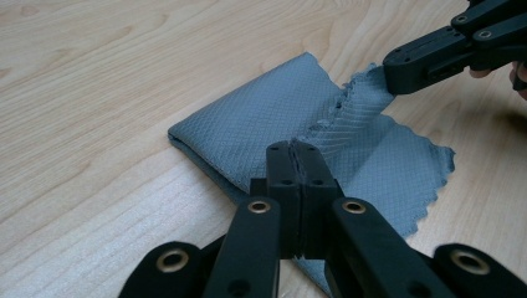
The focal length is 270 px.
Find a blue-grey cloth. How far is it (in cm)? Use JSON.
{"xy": [390, 168], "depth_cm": 16.5}
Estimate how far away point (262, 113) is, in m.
0.17
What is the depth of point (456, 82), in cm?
23.7
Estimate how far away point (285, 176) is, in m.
0.08
